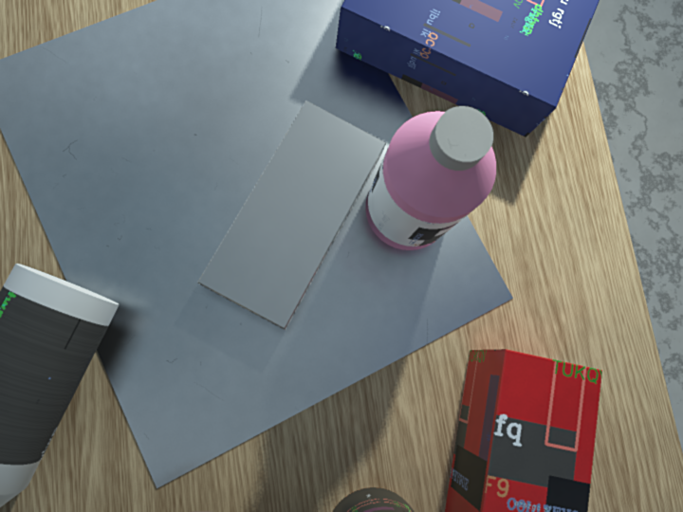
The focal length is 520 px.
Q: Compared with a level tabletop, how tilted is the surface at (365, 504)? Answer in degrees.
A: 90
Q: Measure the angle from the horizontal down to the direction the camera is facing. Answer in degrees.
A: 78
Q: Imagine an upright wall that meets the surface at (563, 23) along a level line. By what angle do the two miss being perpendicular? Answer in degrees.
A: 0
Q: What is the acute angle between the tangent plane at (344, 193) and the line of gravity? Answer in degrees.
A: 90
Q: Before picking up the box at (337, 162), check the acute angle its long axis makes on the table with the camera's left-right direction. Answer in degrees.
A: 62
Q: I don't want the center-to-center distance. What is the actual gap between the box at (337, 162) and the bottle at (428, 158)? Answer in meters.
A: 0.005
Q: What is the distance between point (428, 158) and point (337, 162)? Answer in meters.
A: 0.112
